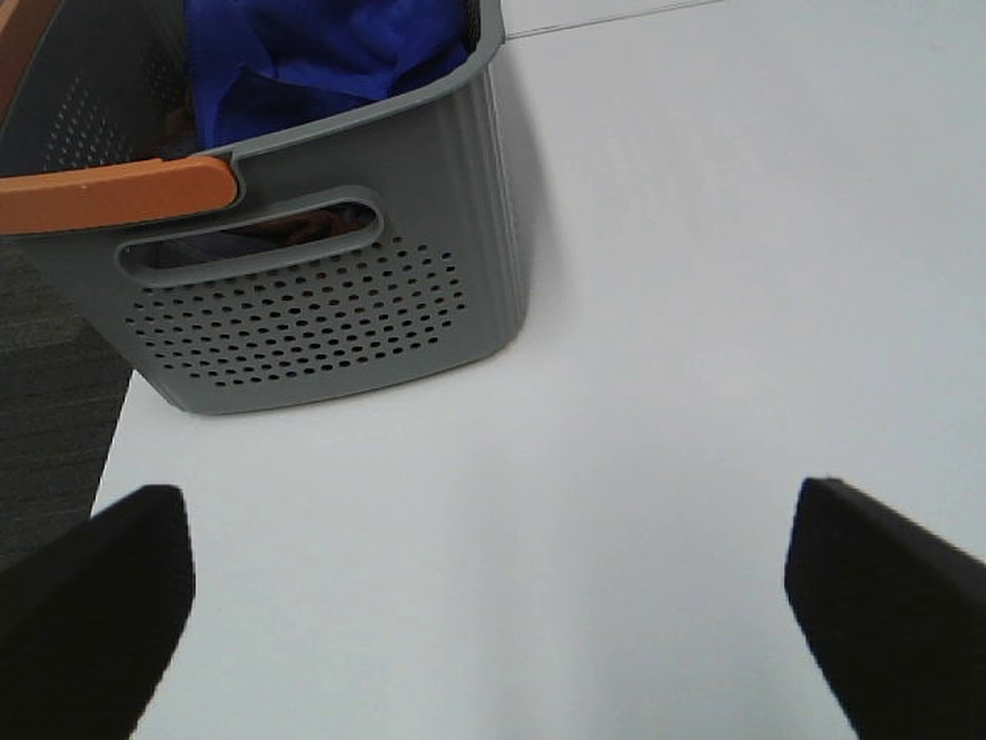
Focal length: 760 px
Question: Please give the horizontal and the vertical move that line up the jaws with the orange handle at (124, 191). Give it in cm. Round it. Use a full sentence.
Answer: Aligning the claw with the orange handle at (124, 191) in the gripper frame takes 14 cm left and 2 cm up.

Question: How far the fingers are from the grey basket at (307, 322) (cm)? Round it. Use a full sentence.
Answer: From the fingertips, the distance to the grey basket at (307, 322) comes to 30 cm.

